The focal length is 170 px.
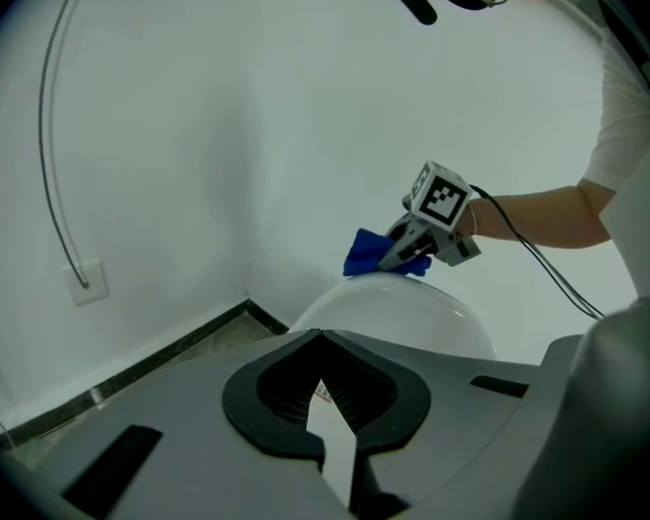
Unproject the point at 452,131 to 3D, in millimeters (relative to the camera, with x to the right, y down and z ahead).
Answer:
(419, -404, 386)

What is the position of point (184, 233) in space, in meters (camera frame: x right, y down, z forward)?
(-0.374, -0.066, 0.368)

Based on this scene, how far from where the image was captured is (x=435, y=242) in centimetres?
25.0

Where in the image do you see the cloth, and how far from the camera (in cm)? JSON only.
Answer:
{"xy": [371, 251], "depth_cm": 30.6}

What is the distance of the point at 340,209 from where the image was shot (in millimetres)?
566

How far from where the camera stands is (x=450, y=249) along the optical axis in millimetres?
248

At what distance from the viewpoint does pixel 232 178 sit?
433 millimetres

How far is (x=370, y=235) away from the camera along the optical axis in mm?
308

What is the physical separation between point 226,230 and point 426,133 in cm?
73.7

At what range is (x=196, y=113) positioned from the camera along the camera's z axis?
22.5cm

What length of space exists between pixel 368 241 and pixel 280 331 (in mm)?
692

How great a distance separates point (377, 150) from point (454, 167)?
25.7cm

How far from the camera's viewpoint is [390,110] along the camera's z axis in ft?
1.407

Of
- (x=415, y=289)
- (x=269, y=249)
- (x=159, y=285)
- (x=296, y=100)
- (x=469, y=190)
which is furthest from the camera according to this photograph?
(x=269, y=249)

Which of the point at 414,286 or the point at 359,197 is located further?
the point at 359,197

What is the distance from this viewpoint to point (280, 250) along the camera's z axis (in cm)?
68.0

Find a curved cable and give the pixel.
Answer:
[41,130]

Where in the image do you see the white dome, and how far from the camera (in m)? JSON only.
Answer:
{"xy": [403, 312], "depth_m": 0.251}

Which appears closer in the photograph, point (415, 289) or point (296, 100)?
point (415, 289)

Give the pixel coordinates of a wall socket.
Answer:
(88,284)

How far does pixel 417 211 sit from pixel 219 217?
52.4 cm
